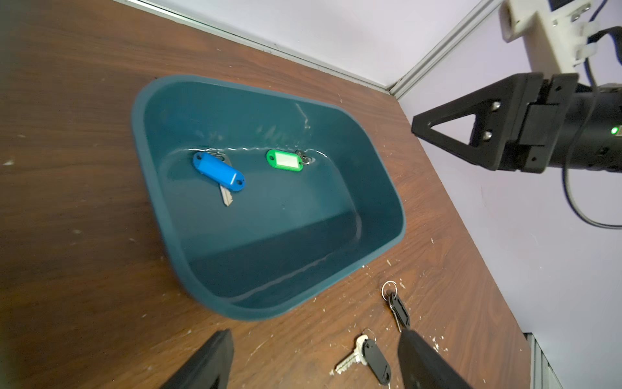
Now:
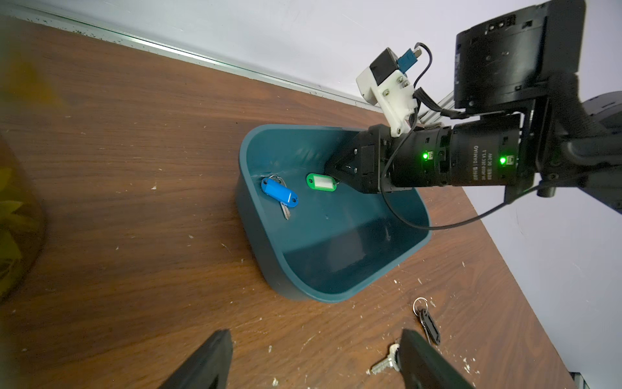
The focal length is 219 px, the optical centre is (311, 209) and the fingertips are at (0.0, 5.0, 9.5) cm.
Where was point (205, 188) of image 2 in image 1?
[103, 164]
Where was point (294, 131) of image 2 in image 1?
[229, 90]
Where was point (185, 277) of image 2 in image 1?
[66, 289]
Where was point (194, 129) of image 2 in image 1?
[85, 82]
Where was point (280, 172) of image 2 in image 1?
[226, 146]
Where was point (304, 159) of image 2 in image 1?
[260, 133]
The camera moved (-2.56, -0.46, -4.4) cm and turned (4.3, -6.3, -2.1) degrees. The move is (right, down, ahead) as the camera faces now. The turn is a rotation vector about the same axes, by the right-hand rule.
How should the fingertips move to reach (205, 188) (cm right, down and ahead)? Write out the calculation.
Same point in image 1: (103, 164)
Lens distortion: small
With the camera's turn undone = (103, 164) rotated by (-4.3, 6.3, 2.1) degrees = (148, 178)
Shift in x = 148 − 205 = -57 px
Pixels from centre = 148 − 311 = -163 px
Depth = (focal length × move right − pixels from centre × move ahead) ÷ shift = (219 × (-2.56) − (-163) × (-4.4)) ÷ (-57) = (-560.64 − 717.2) ÷ (-57) = -1277.84 ÷ (-57) = 22.4 cm
Right of the camera ≈ -11.0 cm
Down from the camera ≈ -2.0 cm
Offset = (right, down, depth) − fingertips = (-11.0, -2.0, 22.4) − (0.0, 5.0, 9.5) = (-11.0, -7.0, 12.9) cm
If I closed now, would that point be between the fingertips? no
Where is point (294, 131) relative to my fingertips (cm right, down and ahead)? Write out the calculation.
Same point in image 1: (229, 90)
Lens distortion: small
With the camera's turn undone = (229, 90) rotated by (-4.3, 6.3, 2.1) degrees = (262, 112)
Shift in x = 262 − 294 = -32 px
Pixels from centre = 262 − 311 = -49 px
Depth = (focal length × move right − pixels from centre × move ahead) ÷ shift = (219 × (-2.56) − (-49) × (-4.4)) ÷ (-32) = (-560.64 − 215.6) ÷ (-32) = -776.24 ÷ (-32) = 24.3 cm
Right of the camera ≈ -1.8 cm
Down from the camera ≈ -8.1 cm
Offset = (right, down, depth) − fingertips = (-1.8, -8.1, 24.3) − (0.0, 5.0, 9.5) = (-1.8, -13.1, 14.8) cm
If I closed now, would that point be between the fingertips? no
